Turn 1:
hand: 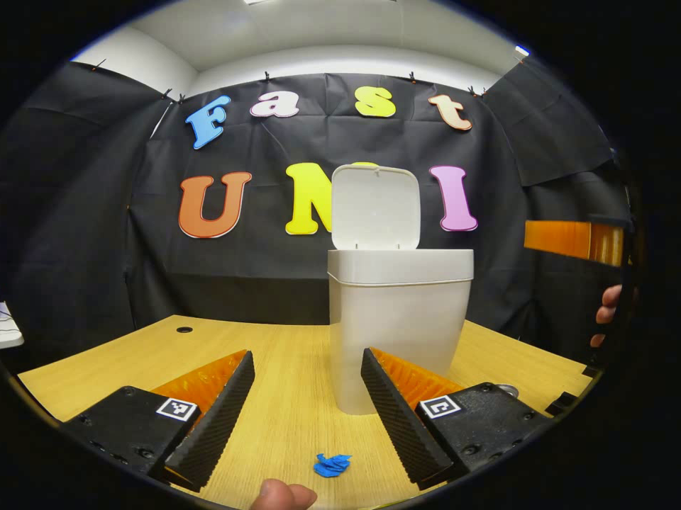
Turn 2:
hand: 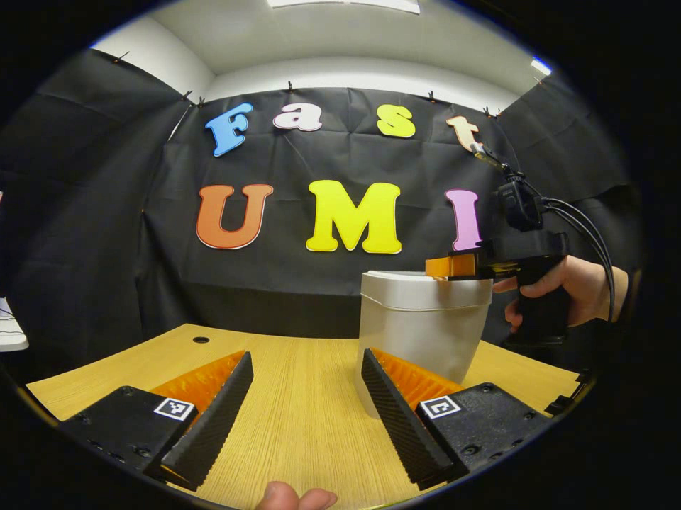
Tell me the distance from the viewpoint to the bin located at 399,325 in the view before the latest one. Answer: ~252 mm.
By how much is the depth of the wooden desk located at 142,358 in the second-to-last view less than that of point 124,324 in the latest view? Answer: 205 mm.
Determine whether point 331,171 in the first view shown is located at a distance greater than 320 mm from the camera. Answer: Yep.
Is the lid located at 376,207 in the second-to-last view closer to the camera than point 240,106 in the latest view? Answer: Yep.
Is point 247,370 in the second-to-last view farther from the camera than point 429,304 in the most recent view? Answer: Nope.
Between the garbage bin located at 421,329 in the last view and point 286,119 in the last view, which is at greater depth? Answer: Point 286,119 in the last view.
